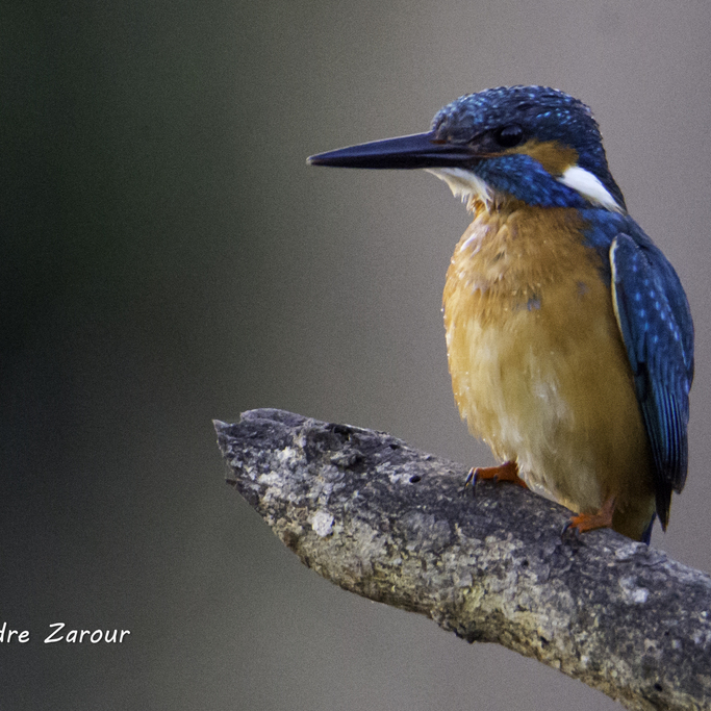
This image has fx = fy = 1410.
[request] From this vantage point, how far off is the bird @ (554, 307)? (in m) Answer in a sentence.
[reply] The bird @ (554, 307) sits 0.323 m from the camera.
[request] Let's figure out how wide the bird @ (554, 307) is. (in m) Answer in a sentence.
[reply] The bird @ (554, 307) is roughly 0.056 m across.
